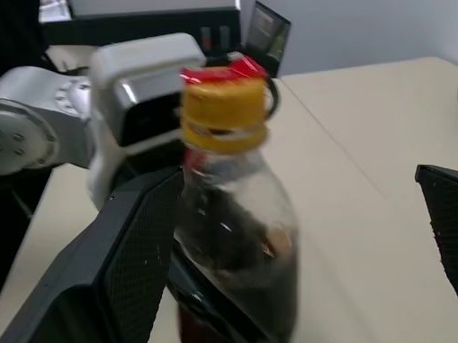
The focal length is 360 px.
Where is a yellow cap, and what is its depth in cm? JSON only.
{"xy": [222, 112], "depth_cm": 10.4}
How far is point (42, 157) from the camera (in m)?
0.235
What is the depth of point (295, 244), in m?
0.137
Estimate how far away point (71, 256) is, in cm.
6.1
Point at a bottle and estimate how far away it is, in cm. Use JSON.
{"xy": [227, 139], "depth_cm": 10.9}
